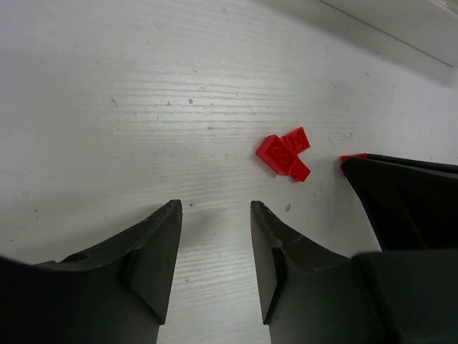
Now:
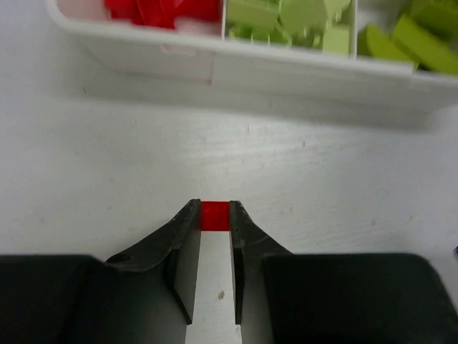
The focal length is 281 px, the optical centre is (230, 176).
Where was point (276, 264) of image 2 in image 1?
on the gripper
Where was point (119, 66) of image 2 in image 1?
out of view
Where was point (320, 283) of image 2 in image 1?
on the gripper
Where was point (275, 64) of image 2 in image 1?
out of view
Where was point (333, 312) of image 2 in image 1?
on the gripper
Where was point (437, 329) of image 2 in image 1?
on the gripper
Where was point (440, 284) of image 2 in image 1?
on the gripper
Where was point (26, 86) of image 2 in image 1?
out of view
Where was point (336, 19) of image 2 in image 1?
out of view
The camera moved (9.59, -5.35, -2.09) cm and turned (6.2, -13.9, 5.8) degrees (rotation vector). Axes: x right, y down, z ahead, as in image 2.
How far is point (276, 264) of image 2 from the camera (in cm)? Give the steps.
In image 1: it moves with the camera, so can't triangulate
Depth ≈ 3.4 cm
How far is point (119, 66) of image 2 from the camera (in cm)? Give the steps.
In image 1: out of view, so can't triangulate
Depth ≈ 18.6 cm
